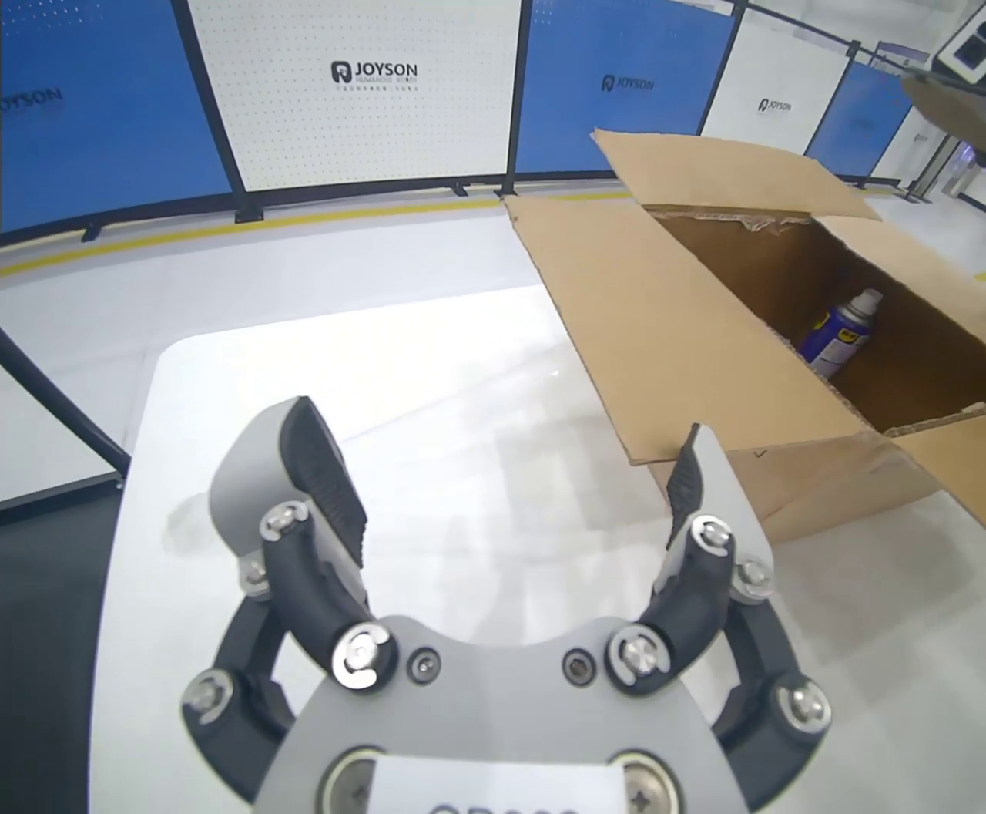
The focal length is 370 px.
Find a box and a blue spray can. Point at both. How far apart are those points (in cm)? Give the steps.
Box: pixel (692, 339), depth ≈ 18.9 cm
Blue spray can: pixel (840, 330), depth ≈ 33.0 cm
Difference across the image ≈ 22.3 cm
Depth difference = 33.0 − 18.9 = 14.1 cm
Straight-line distance = √(difference across the image² + depth difference²) = √(22.3² + 14.1²) = 26.4 cm
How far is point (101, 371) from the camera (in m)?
1.130
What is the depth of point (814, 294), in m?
0.373
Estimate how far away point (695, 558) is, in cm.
7.6
